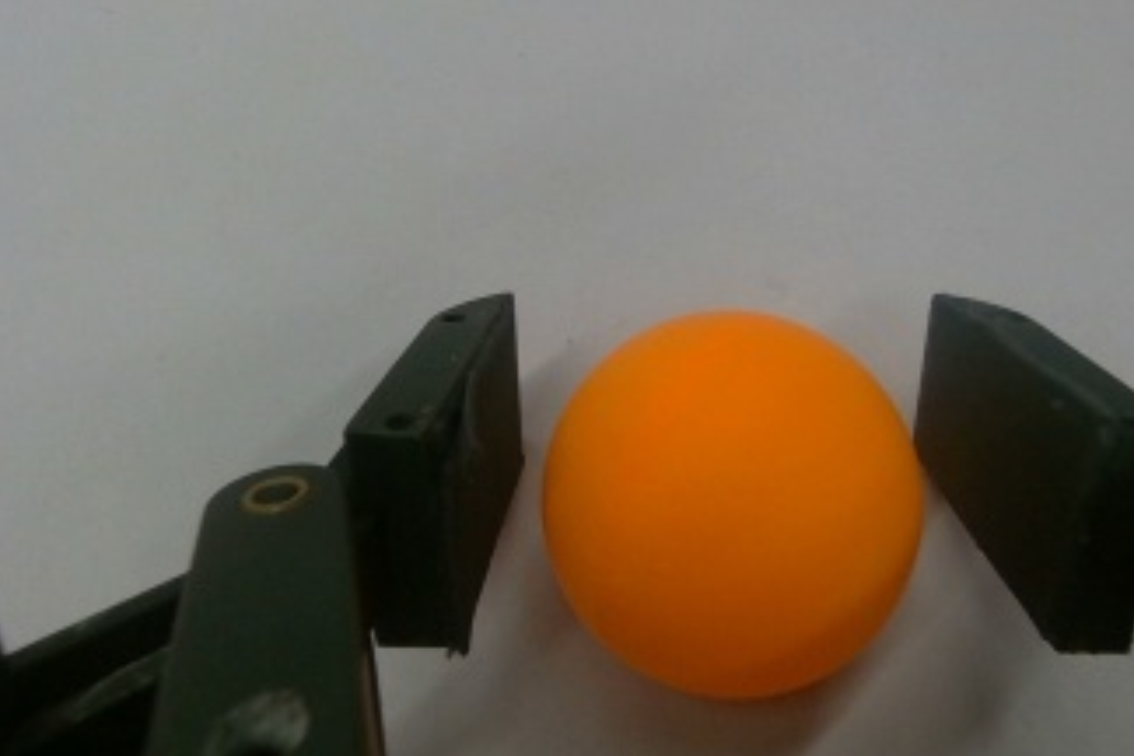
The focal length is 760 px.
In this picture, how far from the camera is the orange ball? 7.0 cm.
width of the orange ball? 3.8 cm.
